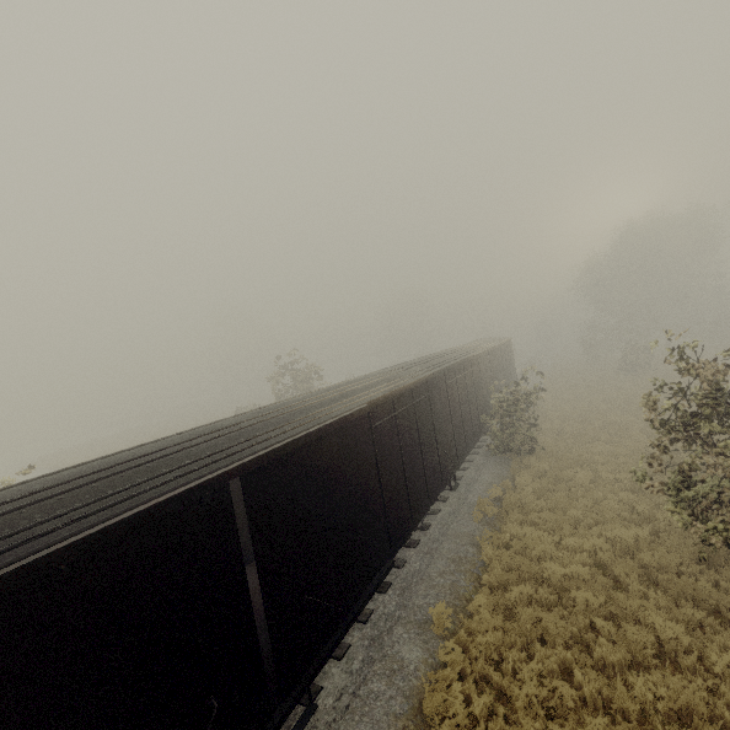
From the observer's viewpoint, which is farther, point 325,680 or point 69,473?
point 325,680

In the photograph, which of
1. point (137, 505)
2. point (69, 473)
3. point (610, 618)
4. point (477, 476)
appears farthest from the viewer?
point (477, 476)

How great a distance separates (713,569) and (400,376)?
881cm

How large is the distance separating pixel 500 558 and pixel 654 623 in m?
3.62

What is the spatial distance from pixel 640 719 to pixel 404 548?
20.0 feet

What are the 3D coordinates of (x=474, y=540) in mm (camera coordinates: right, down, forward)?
(3300, 5258, 11692)

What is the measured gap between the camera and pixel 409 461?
34.1 ft

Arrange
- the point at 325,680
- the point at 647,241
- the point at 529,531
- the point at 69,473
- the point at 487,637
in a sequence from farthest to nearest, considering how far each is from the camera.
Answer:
the point at 647,241
the point at 529,531
the point at 487,637
the point at 325,680
the point at 69,473

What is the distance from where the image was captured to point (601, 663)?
725 centimetres

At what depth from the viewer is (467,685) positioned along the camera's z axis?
22.8ft

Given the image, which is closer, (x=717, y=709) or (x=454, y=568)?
(x=717, y=709)

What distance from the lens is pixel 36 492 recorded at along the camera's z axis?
4414 mm

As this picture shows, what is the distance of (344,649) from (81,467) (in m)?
6.10

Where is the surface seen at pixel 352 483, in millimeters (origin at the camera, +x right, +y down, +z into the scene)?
(-250, 2381, 7831)

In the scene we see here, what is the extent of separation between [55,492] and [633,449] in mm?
19516

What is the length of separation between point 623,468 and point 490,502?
5.54 meters

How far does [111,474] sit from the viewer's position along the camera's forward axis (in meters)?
4.84

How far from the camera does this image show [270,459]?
571 cm

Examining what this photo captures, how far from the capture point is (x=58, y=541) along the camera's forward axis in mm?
3482

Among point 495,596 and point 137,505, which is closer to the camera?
point 137,505
